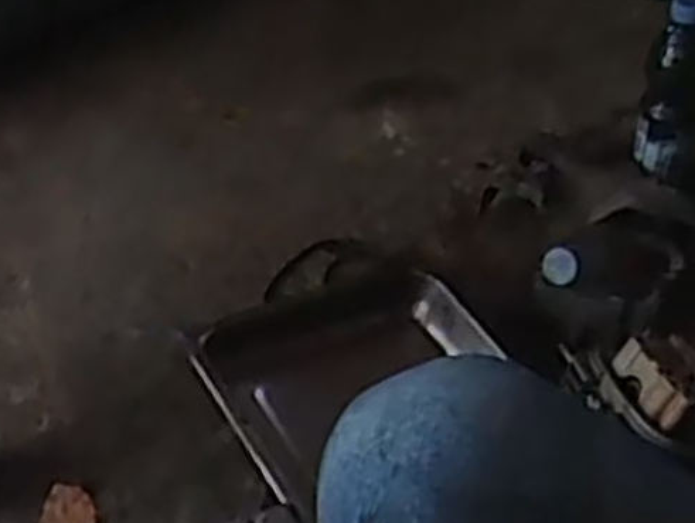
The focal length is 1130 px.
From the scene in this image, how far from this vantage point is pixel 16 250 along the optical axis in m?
1.173

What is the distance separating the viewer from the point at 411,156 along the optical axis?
1254 millimetres

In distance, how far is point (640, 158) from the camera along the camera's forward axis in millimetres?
1164

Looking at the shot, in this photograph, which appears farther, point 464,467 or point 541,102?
point 541,102

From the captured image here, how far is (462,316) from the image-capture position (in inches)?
40.59

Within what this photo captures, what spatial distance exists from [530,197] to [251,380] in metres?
0.337

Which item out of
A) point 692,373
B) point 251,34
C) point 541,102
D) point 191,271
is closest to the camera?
point 692,373

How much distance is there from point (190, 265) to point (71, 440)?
221mm

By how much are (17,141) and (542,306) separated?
0.667 m

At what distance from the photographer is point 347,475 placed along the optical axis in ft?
1.412

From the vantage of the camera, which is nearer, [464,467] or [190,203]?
[464,467]

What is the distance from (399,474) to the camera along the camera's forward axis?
409 millimetres

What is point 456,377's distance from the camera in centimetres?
42.8

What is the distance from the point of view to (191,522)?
0.926 metres

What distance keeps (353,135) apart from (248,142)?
0.400ft

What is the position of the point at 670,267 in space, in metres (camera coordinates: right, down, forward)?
(0.298, 0.005, 1.035)

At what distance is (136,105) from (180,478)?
61.8 centimetres

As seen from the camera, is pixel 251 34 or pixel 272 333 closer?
pixel 272 333

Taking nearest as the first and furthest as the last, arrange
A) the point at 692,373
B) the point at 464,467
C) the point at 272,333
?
1. the point at 464,467
2. the point at 692,373
3. the point at 272,333

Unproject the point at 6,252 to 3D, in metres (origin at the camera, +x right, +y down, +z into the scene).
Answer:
(-0.352, -0.009, 1.171)

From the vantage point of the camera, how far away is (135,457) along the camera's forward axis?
97.3 cm

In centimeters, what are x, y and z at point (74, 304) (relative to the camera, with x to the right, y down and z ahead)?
(-26.9, 4.2, 111.3)

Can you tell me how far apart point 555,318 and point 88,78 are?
0.804 metres
